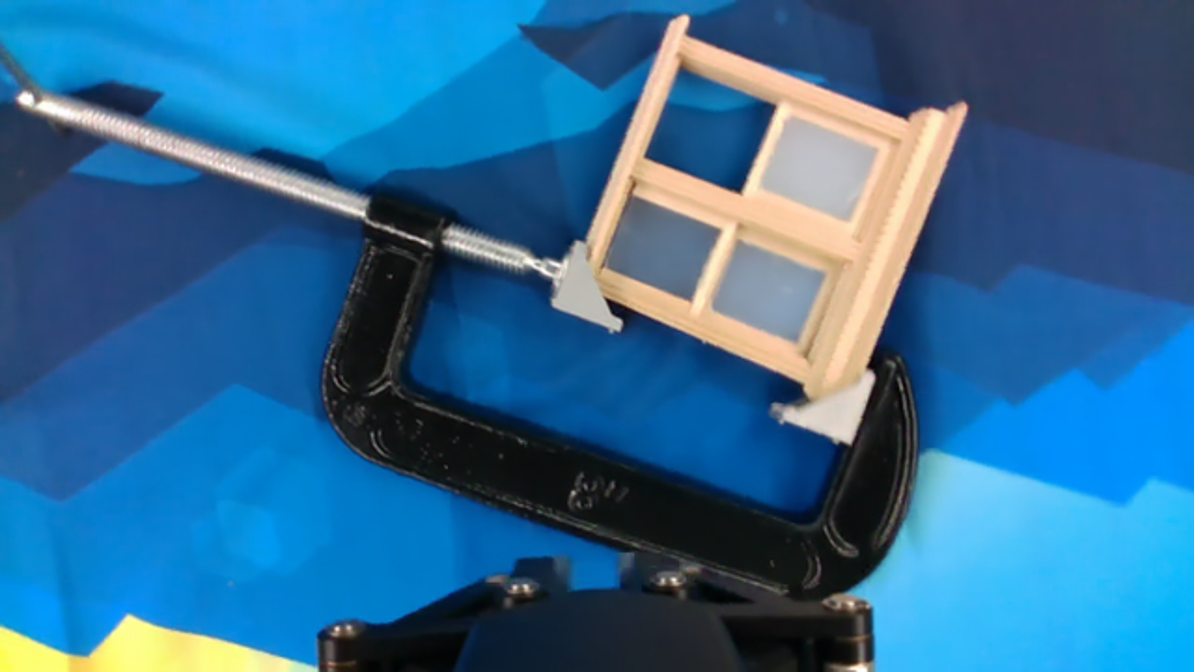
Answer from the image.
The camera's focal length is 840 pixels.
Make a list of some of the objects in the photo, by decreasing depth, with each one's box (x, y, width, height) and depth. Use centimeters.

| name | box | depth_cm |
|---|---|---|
| black metal c-clamp | [0, 45, 918, 552] | 42.5 |
| small wooden window frame | [588, 15, 378, 383] | 41.3 |

